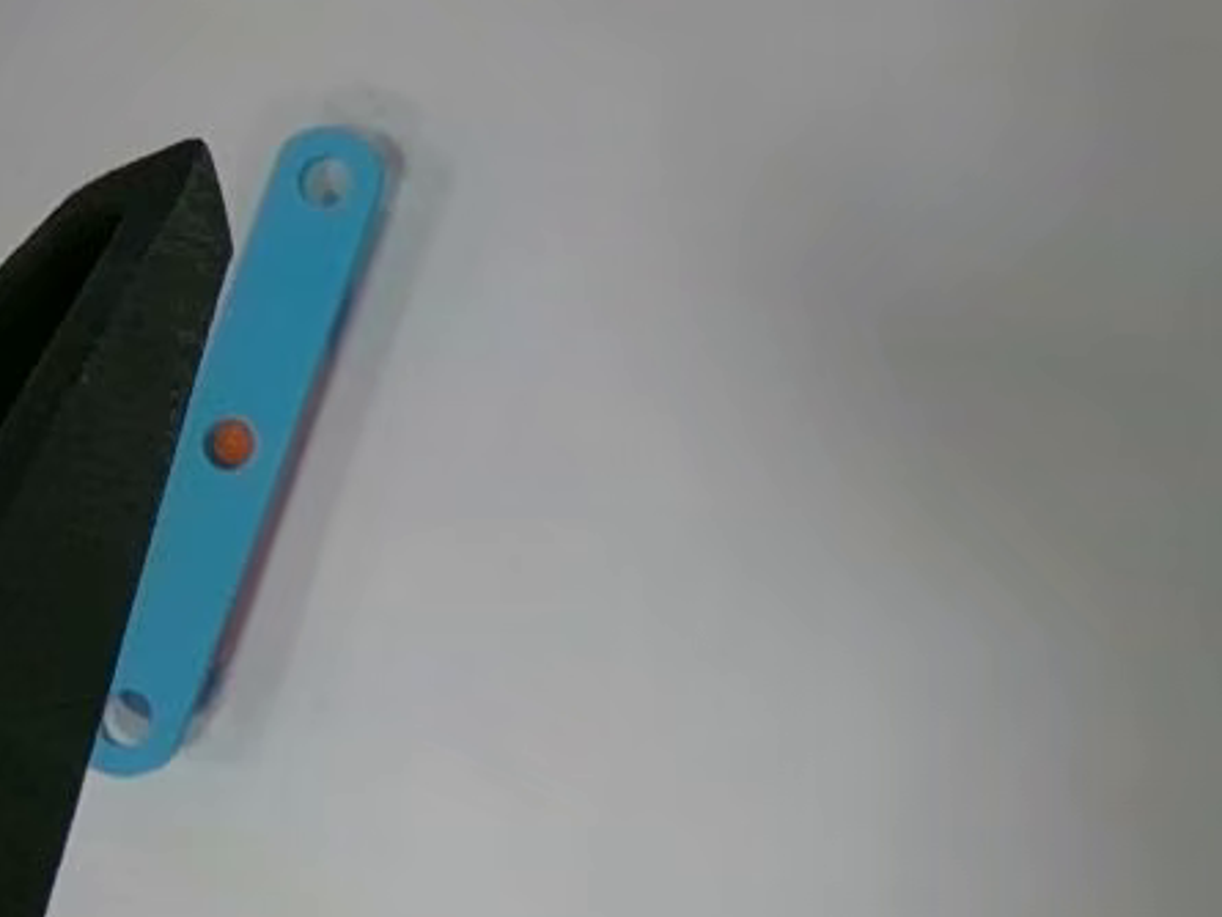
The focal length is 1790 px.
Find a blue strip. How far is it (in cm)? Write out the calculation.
Location: (306, 242)
Endpoints: (114, 774), (345, 133)
Apparent size = sqrt((345 - 114)^2 + (774 - 133)^2) = 681 px
Real size: about 11.9 cm
Distance = focal length * real size / apparent size = 1790 * 11.9 / 681 = 31.3 cm
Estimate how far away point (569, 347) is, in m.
0.331
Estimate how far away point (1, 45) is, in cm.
34.5
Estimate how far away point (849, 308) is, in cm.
33.1
